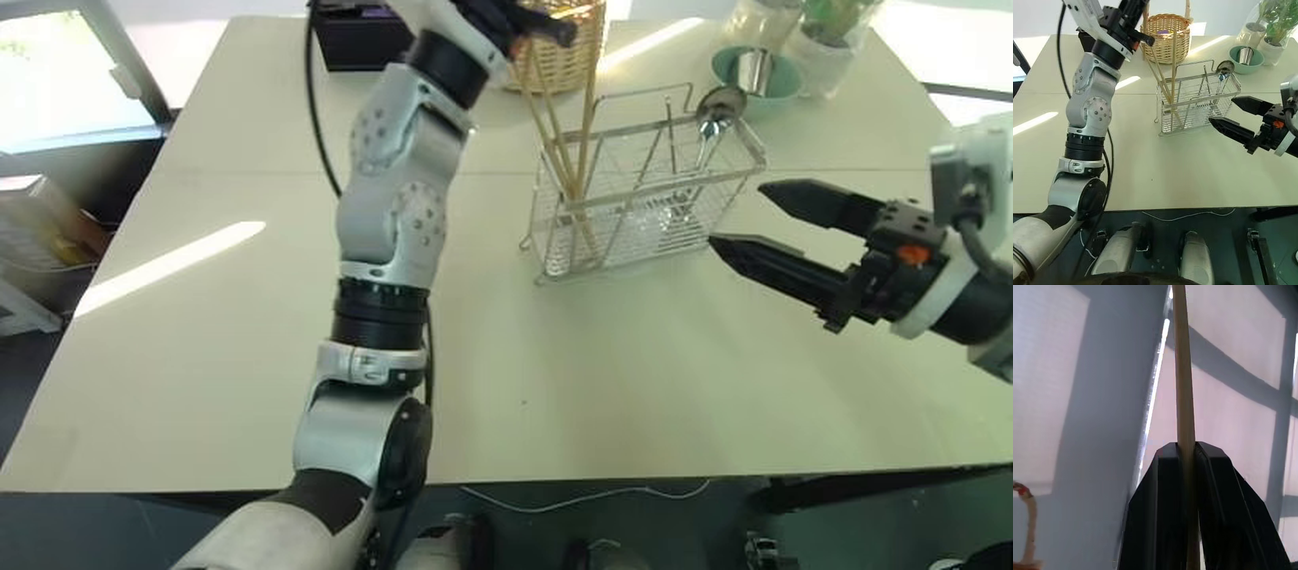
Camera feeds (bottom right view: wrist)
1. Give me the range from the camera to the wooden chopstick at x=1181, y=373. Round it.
It's 10 centimetres away.
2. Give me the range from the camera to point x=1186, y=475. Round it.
It's 9 centimetres away.
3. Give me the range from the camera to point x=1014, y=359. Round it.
It's 71 centimetres away.
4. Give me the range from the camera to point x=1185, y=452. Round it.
It's 9 centimetres away.
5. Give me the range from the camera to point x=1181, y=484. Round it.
It's 7 centimetres away.
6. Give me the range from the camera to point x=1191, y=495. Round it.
It's 8 centimetres away.
